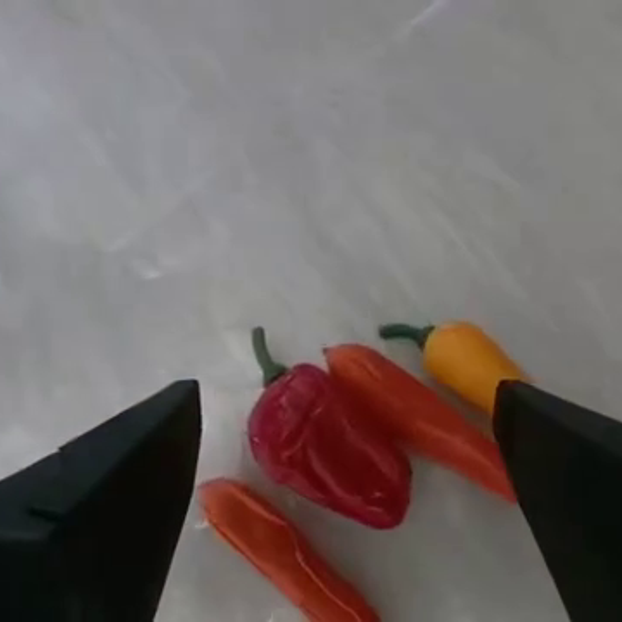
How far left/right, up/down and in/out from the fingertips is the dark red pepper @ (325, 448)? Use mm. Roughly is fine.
Left: 6 mm, then down: 8 mm, then forward: 1 mm.
